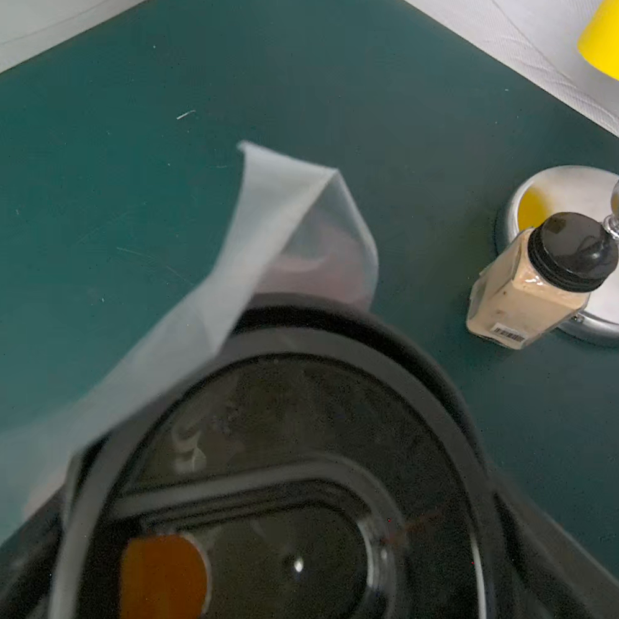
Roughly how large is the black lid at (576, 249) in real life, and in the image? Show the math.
Actual size ≈ 4.3 cm
Endpoints: (544, 278), (602, 226)
Size in the image = √((602 − 544)² + (278 − 226)²) = 78 px
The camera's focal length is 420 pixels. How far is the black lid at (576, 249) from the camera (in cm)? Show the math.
Depth = focal length × actual size ÷ size in the image = 420 × 4.3 ÷ 78 = 23.2 cm
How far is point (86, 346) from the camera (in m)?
0.310
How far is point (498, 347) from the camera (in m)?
0.318
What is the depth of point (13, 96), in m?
0.424
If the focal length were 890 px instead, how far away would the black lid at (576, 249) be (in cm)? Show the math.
Depth = focal length × actual size ÷ size in the image = 890 × 4.3 ÷ 78 = 49.1 cm
